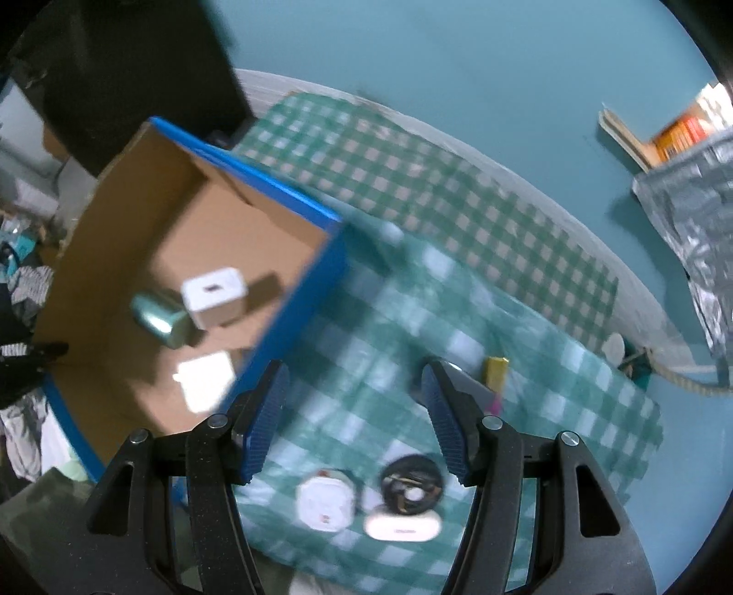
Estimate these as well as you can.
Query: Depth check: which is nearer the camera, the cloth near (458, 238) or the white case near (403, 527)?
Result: the white case
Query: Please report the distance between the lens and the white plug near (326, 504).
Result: 211 millimeters
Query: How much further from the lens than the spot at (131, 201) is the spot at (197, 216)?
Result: 62 millimeters
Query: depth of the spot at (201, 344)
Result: 258 millimeters
